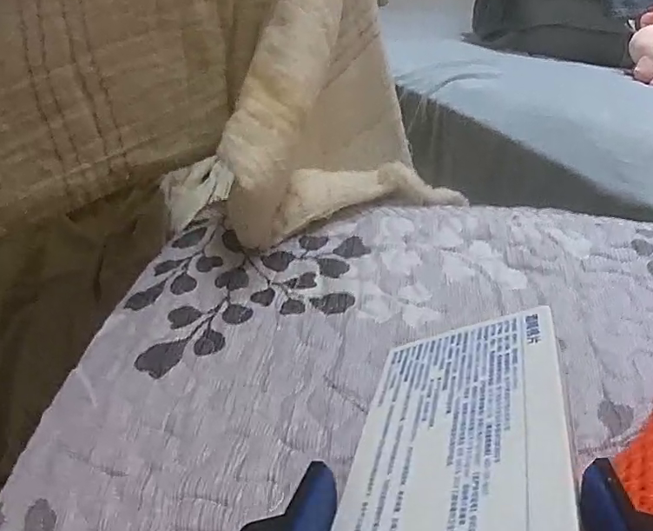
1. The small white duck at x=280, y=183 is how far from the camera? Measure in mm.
Not visible.
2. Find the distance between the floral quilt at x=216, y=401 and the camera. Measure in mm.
Approximately 245 millimetres.
